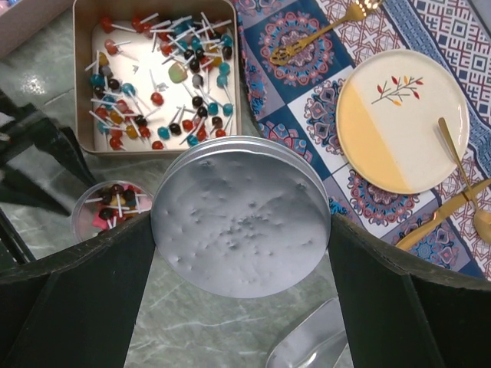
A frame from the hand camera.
What's the approach-axis offset to the gold fork from the fingertips? Report lengths in mm. Reply in plain English. 392 millimetres ahead.
How far does the TCP still need to travel forward to reach the level of the plate at pixel 394,97? Report lengths in mm. Reply in plain English. It's 293 millimetres.
Lateral offset, tool tip to the gold fork? Report lengths in mm. Reply in plain English. From here, 159 millimetres to the right.
how far is the hand from the round silver lid at the finger tips
Report lengths in mm. Reply in plain English. Approximately 17 millimetres.
What side-to-side motion aligns the claw with the plate at pixel 394,97? Report lengths in mm. Reply in plain English. 210 millimetres to the right, approximately.
